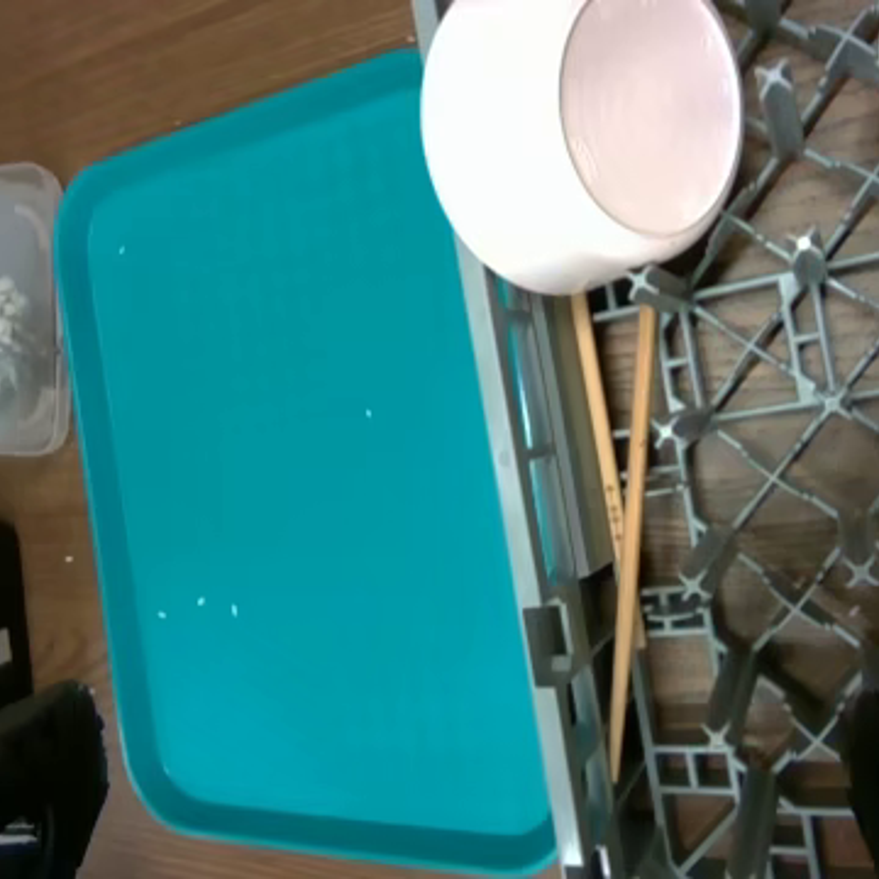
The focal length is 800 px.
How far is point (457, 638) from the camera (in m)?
0.404
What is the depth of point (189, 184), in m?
0.462
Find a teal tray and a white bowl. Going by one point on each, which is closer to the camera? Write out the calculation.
Teal tray: at (328, 728), depth ~ 44.5 cm
White bowl: at (584, 98), depth ~ 23.7 cm
Compare the depths: 23.7 < 44.5
Closer: white bowl
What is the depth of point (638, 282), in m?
0.272
